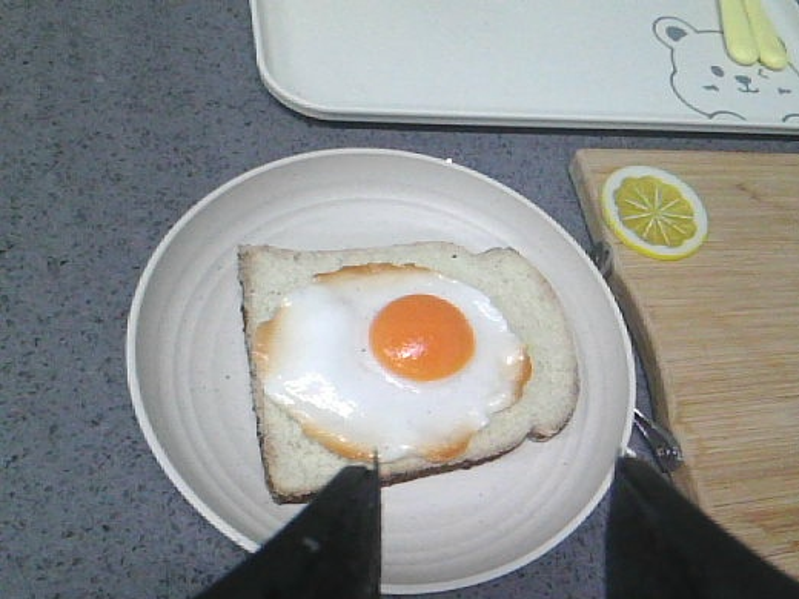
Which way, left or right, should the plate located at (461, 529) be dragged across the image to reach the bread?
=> Left
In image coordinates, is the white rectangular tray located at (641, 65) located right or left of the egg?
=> Right
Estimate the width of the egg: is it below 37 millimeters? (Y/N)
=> N
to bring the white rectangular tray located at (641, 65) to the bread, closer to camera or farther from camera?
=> Closer
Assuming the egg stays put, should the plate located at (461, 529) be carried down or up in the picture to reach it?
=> Up
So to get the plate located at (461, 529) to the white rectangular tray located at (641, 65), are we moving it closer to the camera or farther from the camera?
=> Farther
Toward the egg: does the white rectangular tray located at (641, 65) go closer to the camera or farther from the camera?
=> Closer
